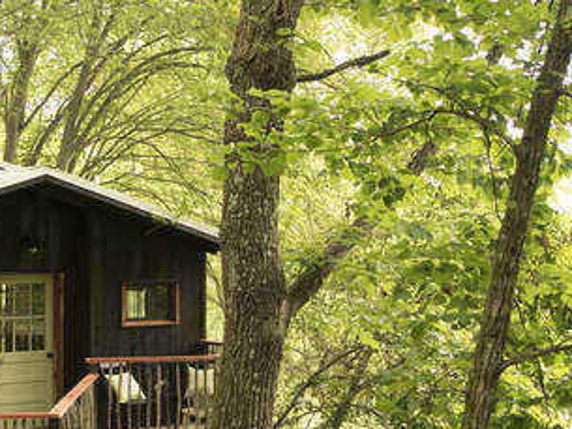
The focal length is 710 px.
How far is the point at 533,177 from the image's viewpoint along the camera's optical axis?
325cm

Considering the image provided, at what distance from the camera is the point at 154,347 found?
957 centimetres

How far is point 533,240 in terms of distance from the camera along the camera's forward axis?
4493 millimetres

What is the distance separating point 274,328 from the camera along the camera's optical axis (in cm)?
516

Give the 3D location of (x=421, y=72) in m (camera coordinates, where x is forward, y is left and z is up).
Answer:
(4.06, -0.71, 0.76)

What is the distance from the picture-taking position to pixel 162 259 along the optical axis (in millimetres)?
9776

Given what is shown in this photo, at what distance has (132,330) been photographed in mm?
9411

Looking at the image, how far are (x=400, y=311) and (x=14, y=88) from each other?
8277 millimetres

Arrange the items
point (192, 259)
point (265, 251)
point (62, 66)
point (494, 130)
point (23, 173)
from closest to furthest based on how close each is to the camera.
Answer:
1. point (494, 130)
2. point (265, 251)
3. point (23, 173)
4. point (192, 259)
5. point (62, 66)

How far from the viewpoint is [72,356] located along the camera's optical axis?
31.2 ft

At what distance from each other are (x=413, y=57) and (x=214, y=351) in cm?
654

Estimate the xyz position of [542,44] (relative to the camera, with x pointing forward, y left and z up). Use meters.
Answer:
(3.85, -1.27, 0.84)

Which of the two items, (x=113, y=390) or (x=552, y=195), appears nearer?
(x=552, y=195)

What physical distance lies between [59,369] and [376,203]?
6.35 meters

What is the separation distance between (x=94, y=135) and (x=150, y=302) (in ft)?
14.1

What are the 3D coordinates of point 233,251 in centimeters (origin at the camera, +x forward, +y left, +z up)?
(515, 39, -28)

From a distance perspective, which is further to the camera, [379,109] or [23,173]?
[23,173]

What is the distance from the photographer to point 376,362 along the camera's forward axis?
966 centimetres

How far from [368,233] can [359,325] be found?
112 centimetres

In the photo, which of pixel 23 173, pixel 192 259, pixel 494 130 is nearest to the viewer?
pixel 494 130

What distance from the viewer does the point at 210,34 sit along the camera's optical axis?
32.2ft

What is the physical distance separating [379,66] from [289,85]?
96 centimetres

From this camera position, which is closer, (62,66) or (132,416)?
(132,416)
